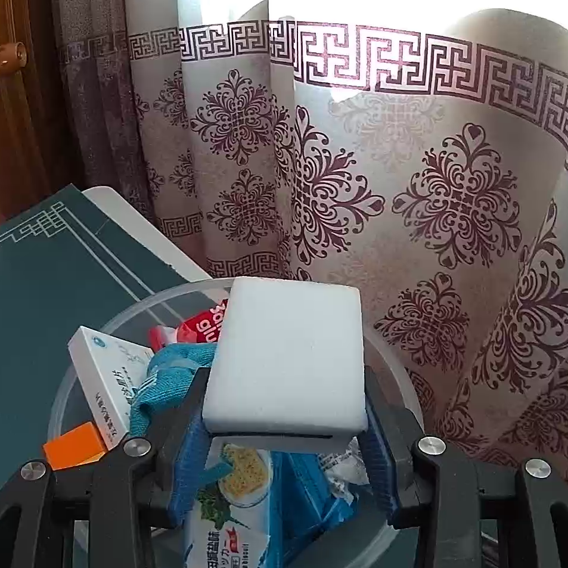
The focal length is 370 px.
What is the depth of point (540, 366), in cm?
18.5
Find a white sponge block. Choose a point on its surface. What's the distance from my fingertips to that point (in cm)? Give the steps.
Where the fingertips would meet: pixel (287, 376), depth ≈ 13.1 cm
White sponge block: pixel (288, 354), depth ≈ 10.5 cm
Ahead = object depth − fingertip depth = 10.5 − 13.1 = -2.6 cm
Right of the fingertips ≈ 0.1 cm
Down from the fingertips ≈ -1.4 cm
Total distance = √(ahead² + right² + down²) = √((-2.6)² + 0.1² + (-1.4)²) = 3.0 cm
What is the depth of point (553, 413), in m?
0.287
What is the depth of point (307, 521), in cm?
15.1
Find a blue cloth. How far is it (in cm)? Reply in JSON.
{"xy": [172, 375], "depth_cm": 16.4}
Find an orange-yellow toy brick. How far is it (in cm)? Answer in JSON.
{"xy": [74, 446], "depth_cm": 14.6}
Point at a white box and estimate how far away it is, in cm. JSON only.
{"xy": [109, 375], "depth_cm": 18.0}
